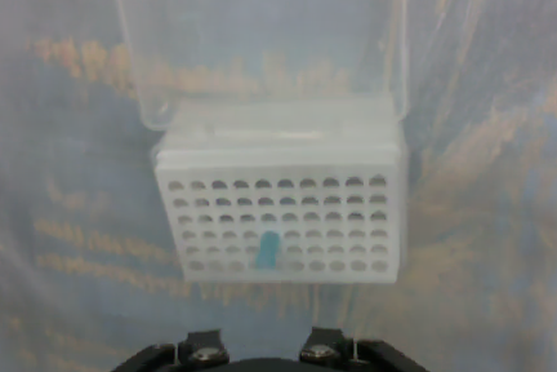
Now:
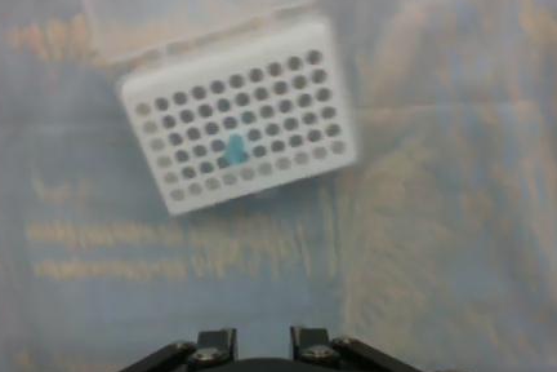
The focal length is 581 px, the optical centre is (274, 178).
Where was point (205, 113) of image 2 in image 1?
[243, 203]
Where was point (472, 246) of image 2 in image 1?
[487, 340]
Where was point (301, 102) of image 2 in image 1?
[350, 217]
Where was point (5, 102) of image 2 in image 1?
[27, 108]
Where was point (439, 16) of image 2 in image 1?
[529, 134]
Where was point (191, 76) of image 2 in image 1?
[236, 168]
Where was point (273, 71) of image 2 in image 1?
[328, 183]
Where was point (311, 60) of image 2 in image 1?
[372, 182]
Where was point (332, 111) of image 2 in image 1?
[381, 232]
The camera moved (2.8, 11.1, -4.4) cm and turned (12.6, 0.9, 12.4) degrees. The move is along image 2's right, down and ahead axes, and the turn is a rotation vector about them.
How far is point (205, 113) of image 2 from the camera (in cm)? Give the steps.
Match in image 1: (243, 203)
Lens distortion: small
With the camera's turn undone = (243, 203) rotated by (-12.6, -0.9, -12.4) degrees = (253, 341)
Parallax in y = 341 - 113 = 228 px
Pixels from centre = 341 - 178 = 163 px
Depth = (focal length * move down - pixels from centre * move ahead) / parallax = (581 * 11.1 - 163 * (-4.4)) / 228 = (6449.1 - (-717.2)) / 228 = 7166.3 / 228 = 31.4 cm
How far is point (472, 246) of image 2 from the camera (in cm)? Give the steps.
Match in image 1: (487, 340)
Lens distortion: small
With the camera's turn undone = (487, 340) rotated by (-12.6, -0.9, -12.4) degrees = (540, 432)
Parallax in y = 432 - 246 = 186 px
Pixels from centre = 432 - 178 = 254 px
Depth = (focal length * move down - pixels from centre * move ahead) / parallax = (581 * 11.1 - 254 * (-4.4)) / 186 = (6449.1 - (-1117.6)) / 186 = 7566.7 / 186 = 40.7 cm
